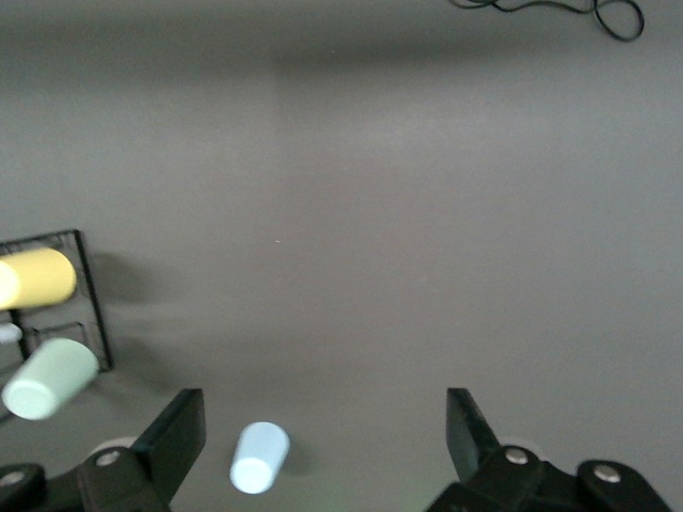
Estimate depth: the blue cup at [259, 456]. Reply in plain English.
It's 0.592 meters away.
Camera-to-spot at pixel [393, 285] range? Reply in plain English.
0.630 meters or so.
What distance separates the spot at pixel [387, 137] from the camera? Reply in plain English.
Maybe 0.598 meters.
Is the spot at pixel [522, 234] further away from the camera than the spot at pixel [504, 450]?
Yes
